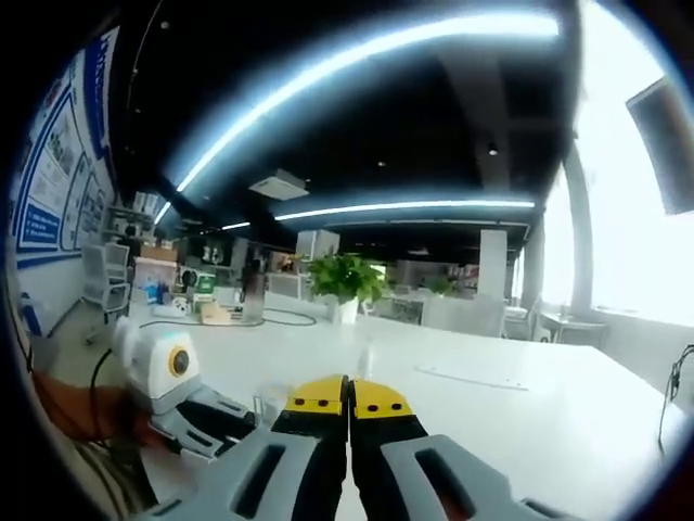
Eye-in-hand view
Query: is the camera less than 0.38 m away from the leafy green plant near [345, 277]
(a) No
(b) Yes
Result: a
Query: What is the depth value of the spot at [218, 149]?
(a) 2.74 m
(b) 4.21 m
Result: a
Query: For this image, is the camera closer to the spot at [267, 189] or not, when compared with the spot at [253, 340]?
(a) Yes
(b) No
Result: b
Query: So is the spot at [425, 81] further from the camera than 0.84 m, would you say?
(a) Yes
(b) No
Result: a
